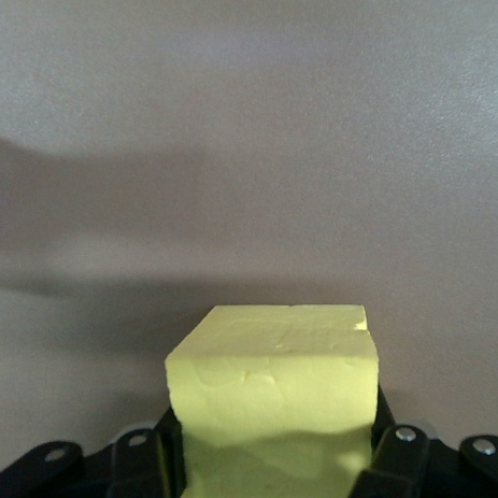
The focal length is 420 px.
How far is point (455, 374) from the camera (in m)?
0.17
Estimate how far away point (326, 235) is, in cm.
17.0
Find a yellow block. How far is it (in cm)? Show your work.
Location: (273, 384)
Endpoints: (171, 401), (375, 401)
Span in the image = 375 − 171 = 204 px
Physical span ≈ 5.9 cm
Depth = focal length × physical span ÷ span in the image = 420 × 5.9 ÷ 204 = 12.1 cm
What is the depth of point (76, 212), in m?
0.18
